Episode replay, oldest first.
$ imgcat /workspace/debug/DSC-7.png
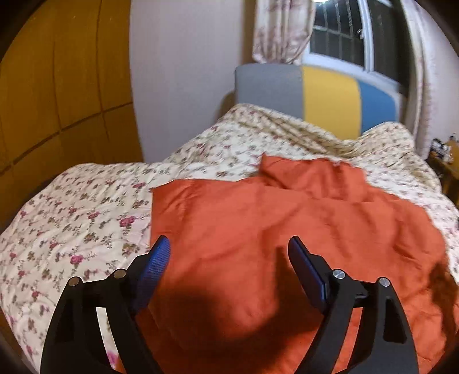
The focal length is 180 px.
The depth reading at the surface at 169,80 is 116.2 cm.
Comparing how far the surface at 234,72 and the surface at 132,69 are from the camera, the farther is the surface at 132,69.
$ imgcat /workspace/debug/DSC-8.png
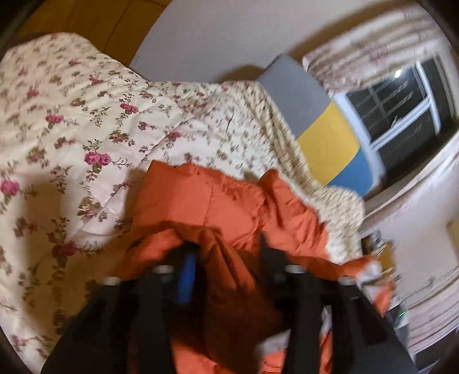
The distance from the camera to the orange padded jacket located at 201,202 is 16.4 cm.
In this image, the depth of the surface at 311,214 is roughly 30.8 cm.
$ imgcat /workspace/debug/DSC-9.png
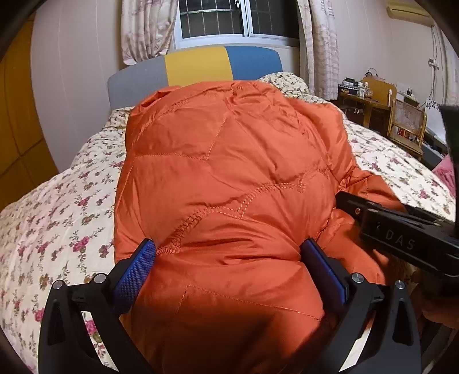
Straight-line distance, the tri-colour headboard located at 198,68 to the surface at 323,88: 98.0 cm.
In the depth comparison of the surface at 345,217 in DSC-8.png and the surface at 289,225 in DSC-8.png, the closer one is the surface at 289,225 in DSC-8.png.
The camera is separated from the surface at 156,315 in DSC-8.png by 4.9 cm.
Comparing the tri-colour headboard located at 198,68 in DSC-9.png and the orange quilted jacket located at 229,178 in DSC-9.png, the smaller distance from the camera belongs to the orange quilted jacket.
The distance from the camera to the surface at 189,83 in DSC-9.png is 85.9 cm.
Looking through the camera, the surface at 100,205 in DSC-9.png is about 23.3 cm away.
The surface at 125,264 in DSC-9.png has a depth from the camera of 7.4 cm.
